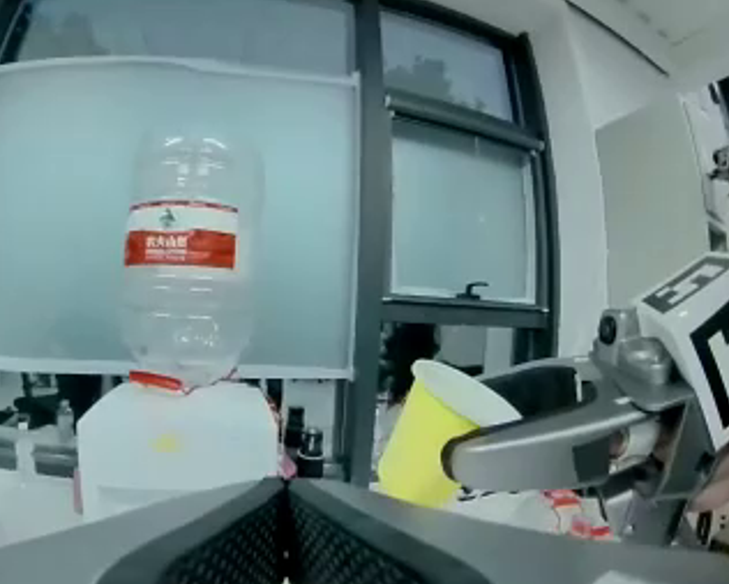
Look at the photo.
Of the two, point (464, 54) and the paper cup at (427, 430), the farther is point (464, 54).
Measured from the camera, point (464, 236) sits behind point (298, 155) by 8 inches.
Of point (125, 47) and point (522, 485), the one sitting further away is point (125, 47).
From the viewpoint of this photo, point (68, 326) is 34 inches away.
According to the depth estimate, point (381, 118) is 51 inches from the camera.
